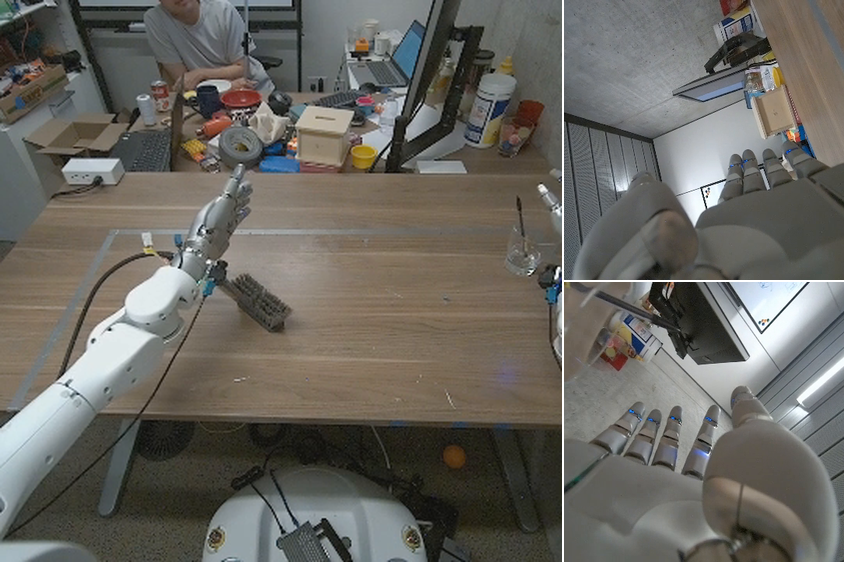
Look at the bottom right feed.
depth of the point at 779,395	215.8 centimeters.
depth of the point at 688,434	100.6 centimeters.
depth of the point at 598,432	49.5 centimeters.
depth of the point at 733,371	231.3 centimeters.
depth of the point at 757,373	235.3 centimeters.
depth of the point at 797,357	230.6 centimeters.
